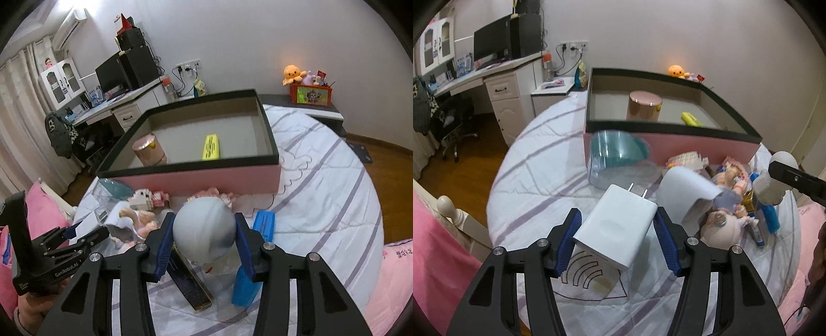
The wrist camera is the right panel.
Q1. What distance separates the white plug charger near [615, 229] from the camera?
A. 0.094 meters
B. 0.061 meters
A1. A

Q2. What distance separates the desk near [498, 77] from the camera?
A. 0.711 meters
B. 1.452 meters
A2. A

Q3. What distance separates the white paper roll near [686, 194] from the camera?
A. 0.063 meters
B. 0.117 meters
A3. B

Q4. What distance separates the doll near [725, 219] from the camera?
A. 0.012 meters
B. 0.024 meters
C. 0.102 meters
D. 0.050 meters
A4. C

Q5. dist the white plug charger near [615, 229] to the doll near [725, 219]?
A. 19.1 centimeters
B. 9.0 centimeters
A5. B

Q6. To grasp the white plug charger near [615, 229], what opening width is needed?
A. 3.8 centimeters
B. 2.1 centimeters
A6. A

